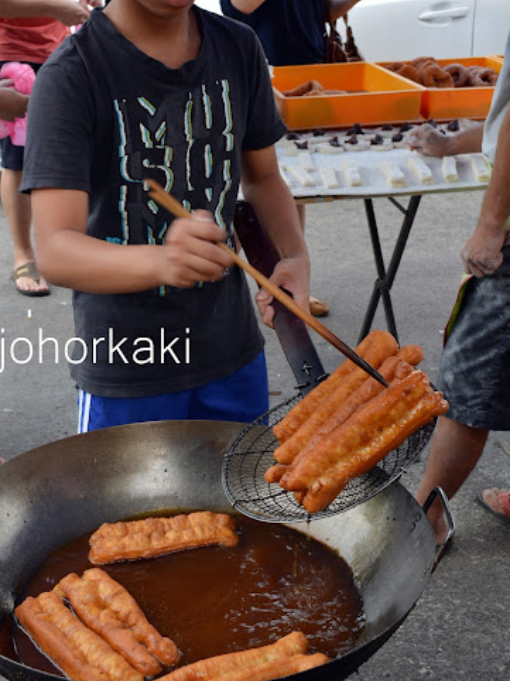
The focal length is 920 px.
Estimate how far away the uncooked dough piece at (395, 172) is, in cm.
368.8
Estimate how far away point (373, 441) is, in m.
1.711
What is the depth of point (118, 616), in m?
1.659
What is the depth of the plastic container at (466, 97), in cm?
419.5
